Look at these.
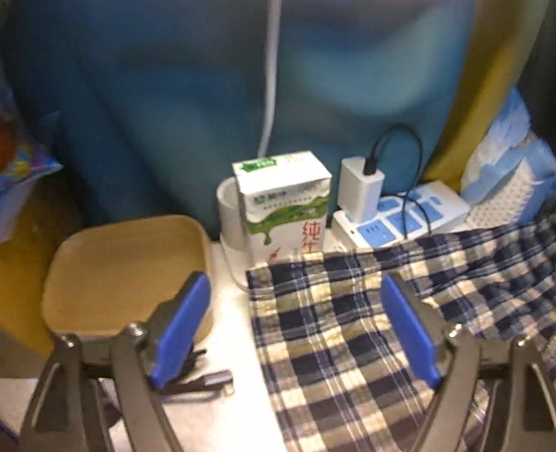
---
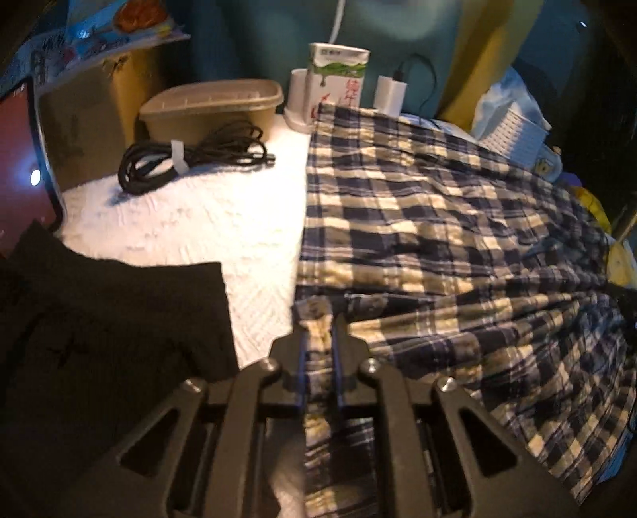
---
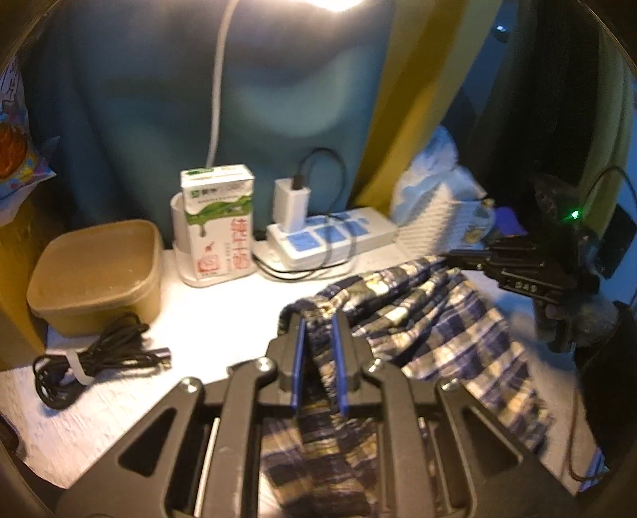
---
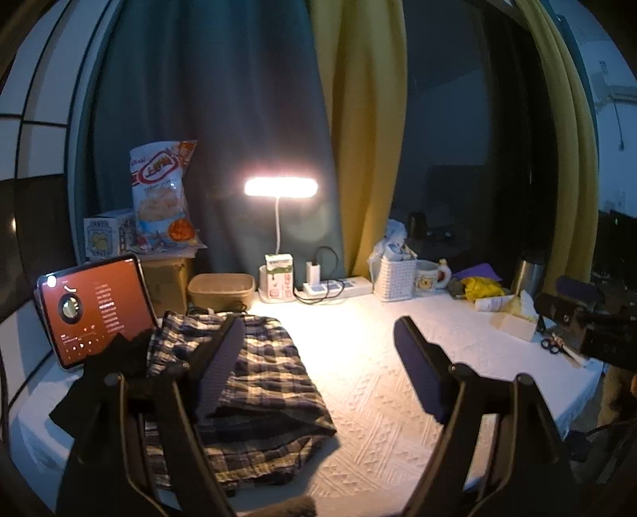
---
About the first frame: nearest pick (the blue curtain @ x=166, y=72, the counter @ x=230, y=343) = The blue curtain
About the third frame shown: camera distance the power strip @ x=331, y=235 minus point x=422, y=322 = 15 cm
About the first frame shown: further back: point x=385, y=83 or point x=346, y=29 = Point x=385, y=83
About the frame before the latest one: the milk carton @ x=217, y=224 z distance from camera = 21 cm
